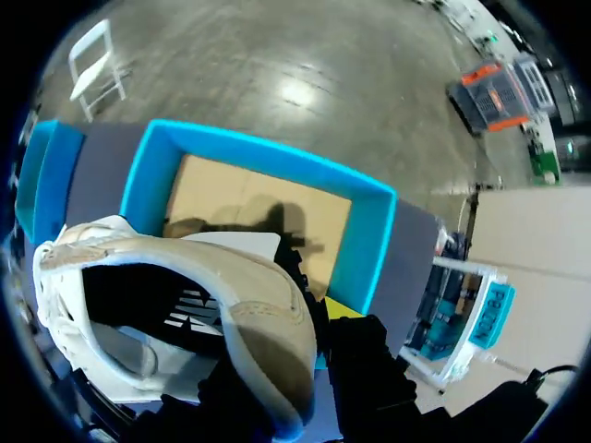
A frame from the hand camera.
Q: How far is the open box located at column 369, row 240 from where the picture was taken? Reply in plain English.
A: Seen from the camera, the open box located at column 369, row 240 lies at a depth of 29.8cm.
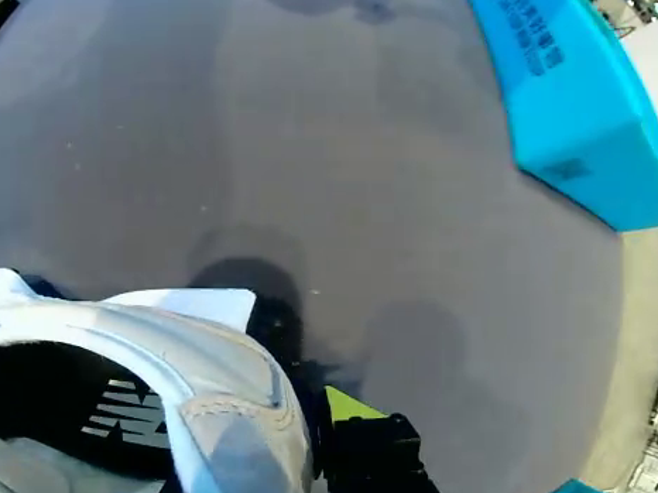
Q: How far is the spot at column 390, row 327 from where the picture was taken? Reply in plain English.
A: Seen from the camera, the spot at column 390, row 327 lies at a depth of 18.2cm.
